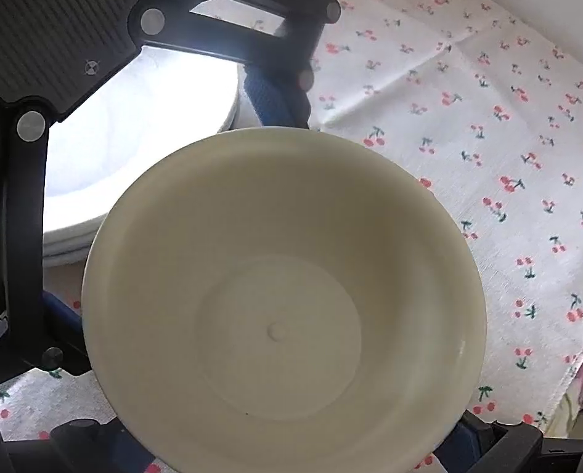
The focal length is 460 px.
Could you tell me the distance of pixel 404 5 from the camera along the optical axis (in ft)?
1.221

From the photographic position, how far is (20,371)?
0.111 m

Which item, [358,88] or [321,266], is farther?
[358,88]

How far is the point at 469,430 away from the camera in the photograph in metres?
0.099

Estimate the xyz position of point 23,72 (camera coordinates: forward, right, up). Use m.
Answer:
(0.086, -0.059, 0.038)

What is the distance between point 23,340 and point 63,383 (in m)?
0.082

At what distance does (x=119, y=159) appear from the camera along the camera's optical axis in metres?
0.221

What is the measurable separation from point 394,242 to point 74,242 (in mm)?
120

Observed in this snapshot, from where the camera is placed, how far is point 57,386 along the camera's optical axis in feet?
0.568

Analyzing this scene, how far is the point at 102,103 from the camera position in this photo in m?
0.243

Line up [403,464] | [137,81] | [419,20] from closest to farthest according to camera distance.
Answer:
[403,464] → [137,81] → [419,20]

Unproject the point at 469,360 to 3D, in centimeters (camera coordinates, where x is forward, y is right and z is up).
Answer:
(10.7, 4.5, -3.1)

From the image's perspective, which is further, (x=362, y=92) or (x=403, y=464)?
(x=362, y=92)

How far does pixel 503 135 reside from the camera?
298mm

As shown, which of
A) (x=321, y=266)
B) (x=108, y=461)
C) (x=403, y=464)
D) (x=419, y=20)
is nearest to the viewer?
(x=108, y=461)

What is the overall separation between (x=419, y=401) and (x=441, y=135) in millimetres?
220

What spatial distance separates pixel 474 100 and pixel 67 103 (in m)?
0.294

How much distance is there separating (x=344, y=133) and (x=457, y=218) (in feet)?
0.271

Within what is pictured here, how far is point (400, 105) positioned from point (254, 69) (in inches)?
6.91

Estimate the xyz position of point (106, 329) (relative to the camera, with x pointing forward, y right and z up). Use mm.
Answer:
(98, -42, -21)

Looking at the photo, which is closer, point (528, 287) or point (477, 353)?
point (477, 353)

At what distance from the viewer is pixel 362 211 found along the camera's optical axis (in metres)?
0.128

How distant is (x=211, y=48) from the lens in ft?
0.397
